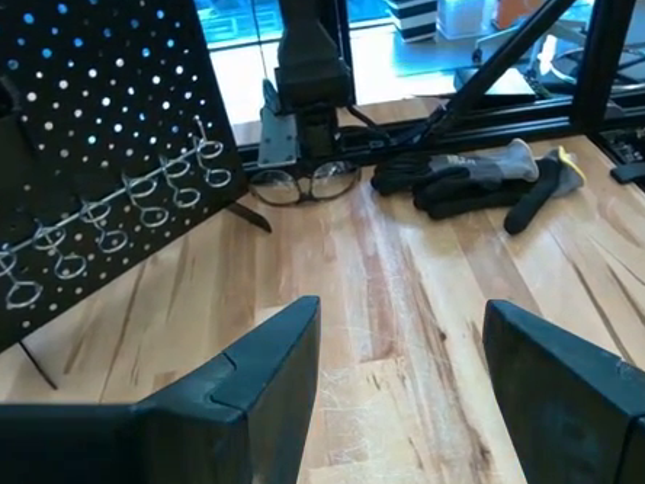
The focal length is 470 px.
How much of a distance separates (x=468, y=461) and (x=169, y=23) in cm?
42.7

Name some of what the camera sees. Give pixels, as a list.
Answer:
- wire ring holder (96, 211)

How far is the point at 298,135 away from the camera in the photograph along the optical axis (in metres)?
0.612

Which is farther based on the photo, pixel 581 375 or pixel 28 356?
pixel 28 356

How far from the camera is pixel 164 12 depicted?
1.333ft

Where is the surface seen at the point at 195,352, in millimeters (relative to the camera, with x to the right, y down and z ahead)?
(-116, 101, 437)

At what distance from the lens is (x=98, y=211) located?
1.443 feet

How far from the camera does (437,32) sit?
3029 mm

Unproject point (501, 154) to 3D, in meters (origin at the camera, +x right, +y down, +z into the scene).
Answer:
(0.229, -0.111, 0.587)

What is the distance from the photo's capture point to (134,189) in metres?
0.454

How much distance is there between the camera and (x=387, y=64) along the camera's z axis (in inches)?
107.93

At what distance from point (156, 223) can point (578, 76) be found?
549 millimetres

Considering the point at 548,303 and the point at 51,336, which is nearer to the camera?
the point at 548,303

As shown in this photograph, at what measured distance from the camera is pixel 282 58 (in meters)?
0.545

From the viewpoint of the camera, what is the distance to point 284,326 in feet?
0.295

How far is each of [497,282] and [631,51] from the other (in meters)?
2.565

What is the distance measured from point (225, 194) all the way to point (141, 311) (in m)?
0.152

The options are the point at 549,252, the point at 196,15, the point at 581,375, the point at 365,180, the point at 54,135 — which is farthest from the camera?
the point at 365,180
